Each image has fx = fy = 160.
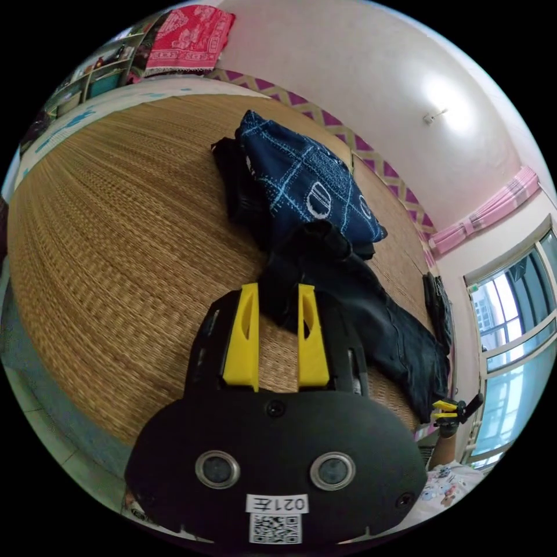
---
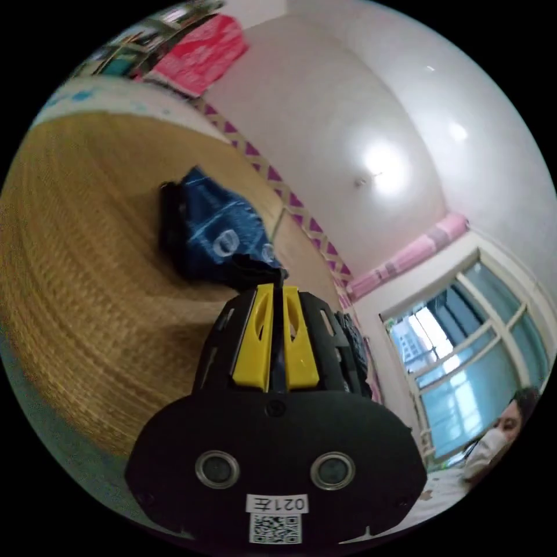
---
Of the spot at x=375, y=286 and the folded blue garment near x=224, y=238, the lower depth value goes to the folded blue garment near x=224, y=238.
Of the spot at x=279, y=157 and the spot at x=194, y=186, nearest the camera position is the spot at x=194, y=186.
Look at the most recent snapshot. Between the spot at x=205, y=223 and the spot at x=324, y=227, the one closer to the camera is the spot at x=205, y=223.
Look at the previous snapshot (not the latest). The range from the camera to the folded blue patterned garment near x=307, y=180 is 24.3 centimetres.
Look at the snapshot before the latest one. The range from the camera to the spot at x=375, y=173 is 147.3 centimetres.
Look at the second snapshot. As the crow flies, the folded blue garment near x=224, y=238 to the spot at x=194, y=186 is 14.5 centimetres.
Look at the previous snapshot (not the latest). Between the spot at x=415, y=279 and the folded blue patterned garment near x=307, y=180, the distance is 78.8 centimetres.
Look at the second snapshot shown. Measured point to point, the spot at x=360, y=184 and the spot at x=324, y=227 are 76.8 centimetres apart.
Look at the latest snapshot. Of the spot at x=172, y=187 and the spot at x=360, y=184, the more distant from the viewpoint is the spot at x=360, y=184.
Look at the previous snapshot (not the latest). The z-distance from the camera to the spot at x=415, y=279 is 67.5 centimetres.
